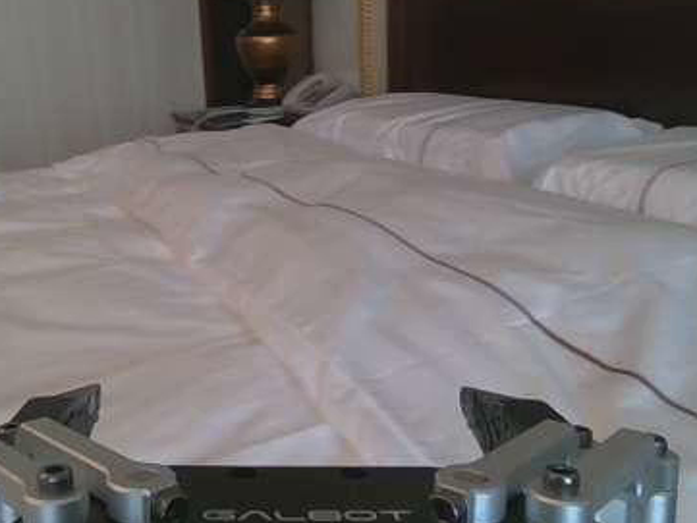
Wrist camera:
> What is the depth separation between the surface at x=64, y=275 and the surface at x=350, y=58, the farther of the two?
5.5 feet
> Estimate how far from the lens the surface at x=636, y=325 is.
2.0 feet
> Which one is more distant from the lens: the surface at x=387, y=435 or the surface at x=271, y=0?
the surface at x=271, y=0
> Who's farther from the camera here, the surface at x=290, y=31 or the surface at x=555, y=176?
the surface at x=290, y=31
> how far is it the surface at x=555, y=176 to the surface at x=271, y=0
5.4 feet
